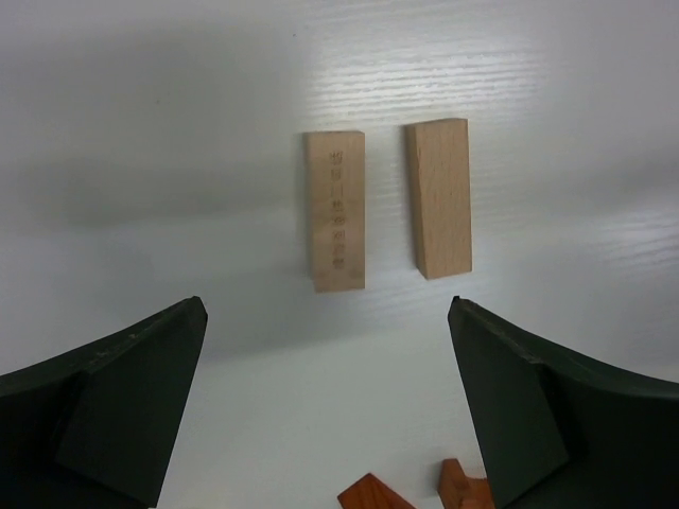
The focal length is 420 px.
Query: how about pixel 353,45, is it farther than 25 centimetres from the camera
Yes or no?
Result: no
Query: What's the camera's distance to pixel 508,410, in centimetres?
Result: approx. 10 centimetres
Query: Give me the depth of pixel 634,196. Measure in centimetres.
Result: approx. 22 centimetres
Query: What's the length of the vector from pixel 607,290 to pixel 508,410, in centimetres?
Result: approx. 19 centimetres
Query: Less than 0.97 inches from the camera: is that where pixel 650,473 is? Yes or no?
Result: no
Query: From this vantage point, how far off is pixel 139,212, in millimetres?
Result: approx. 191 millimetres
